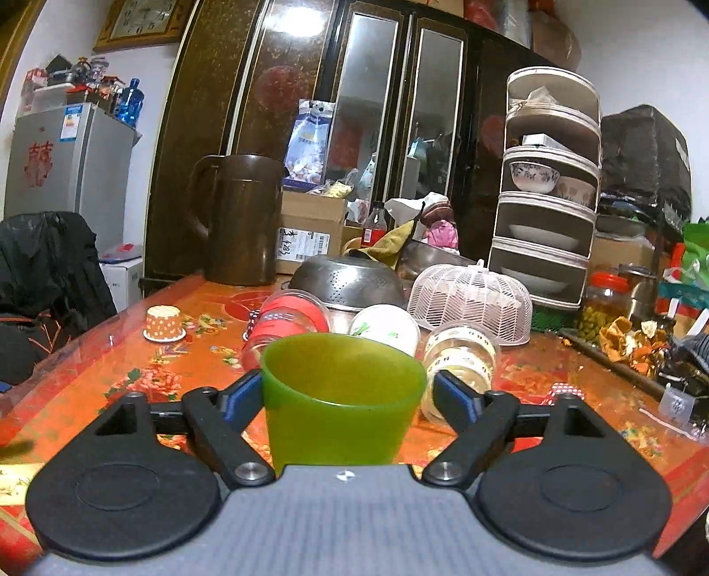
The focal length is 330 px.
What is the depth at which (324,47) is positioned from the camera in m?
1.059

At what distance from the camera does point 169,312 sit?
319 mm

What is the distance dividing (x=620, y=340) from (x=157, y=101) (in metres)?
2.169

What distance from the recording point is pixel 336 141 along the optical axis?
1.164 m

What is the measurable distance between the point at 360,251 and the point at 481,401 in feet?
2.093

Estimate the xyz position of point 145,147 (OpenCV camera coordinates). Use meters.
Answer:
(-1.148, -0.830, 1.456)

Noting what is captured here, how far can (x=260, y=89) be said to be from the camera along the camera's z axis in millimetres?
1067

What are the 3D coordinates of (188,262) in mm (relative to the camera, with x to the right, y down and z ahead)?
(-636, -127, 1184)

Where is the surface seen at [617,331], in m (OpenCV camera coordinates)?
(0.437, 0.059, 0.405)

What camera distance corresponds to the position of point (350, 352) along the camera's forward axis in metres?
0.158

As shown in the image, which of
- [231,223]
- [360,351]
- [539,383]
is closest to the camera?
[360,351]

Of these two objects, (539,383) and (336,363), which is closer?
(336,363)

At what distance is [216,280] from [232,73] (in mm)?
963

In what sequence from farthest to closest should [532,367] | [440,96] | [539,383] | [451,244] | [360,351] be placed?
[440,96] → [451,244] → [532,367] → [539,383] → [360,351]

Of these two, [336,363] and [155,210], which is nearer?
[336,363]

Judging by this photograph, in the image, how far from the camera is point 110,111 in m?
1.112

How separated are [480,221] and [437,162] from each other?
0.318m

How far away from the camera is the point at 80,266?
78.9cm

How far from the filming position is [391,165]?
124.7 cm

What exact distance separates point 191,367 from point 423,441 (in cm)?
21.4

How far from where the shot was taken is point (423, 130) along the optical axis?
122.4 centimetres

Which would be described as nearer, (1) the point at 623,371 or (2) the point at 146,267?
(1) the point at 623,371
